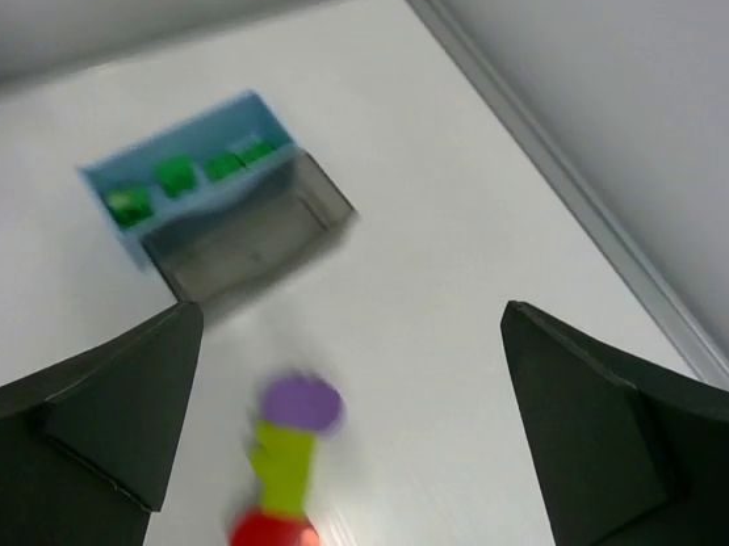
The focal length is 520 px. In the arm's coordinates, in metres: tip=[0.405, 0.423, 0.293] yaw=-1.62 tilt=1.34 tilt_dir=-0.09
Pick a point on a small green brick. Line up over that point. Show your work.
Small green brick: pixel (174, 175)
Where the gripper would land: (301, 431)
Error right in the image: about -0.122 m
Error up in the image: about 0.214 m
Image right, in the arm's axes = (cos(yaw), sin(yaw)) = (cos(-1.62), sin(-1.62)) = (-0.049, -0.999)
Image up, in the arm's axes = (-sin(yaw), cos(yaw)) = (0.999, -0.049)
Move = error right * image right + error up * image up = -0.122 * (-0.049, -0.999) + 0.214 * (0.999, -0.049) = (0.220, 0.111) m
Target = tip + move = (0.405, 0.423) + (0.220, 0.111) = (0.625, 0.534) m
Length of the move = sqrt(0.220^2 + 0.111^2) = 0.246 m
Already lined up (within 0.02 m)? 0.246 >= 0.02, so no
